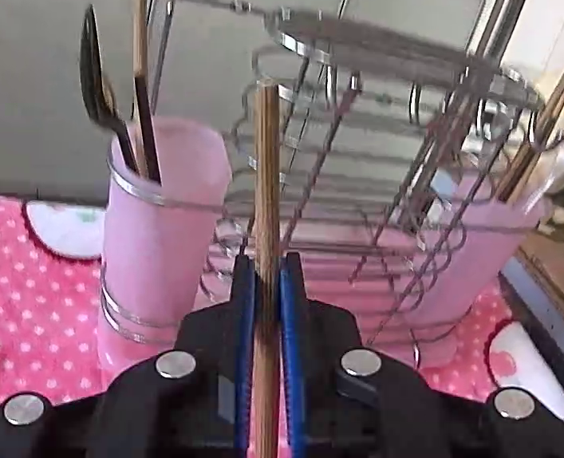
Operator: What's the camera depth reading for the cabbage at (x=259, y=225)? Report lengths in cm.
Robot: not in this picture
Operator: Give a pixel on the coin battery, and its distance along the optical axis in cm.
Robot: no coin battery in this image
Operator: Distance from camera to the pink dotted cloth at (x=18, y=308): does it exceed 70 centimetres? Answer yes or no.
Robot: no
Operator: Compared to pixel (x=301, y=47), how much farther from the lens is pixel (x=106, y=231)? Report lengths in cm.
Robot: about 7.0 centimetres
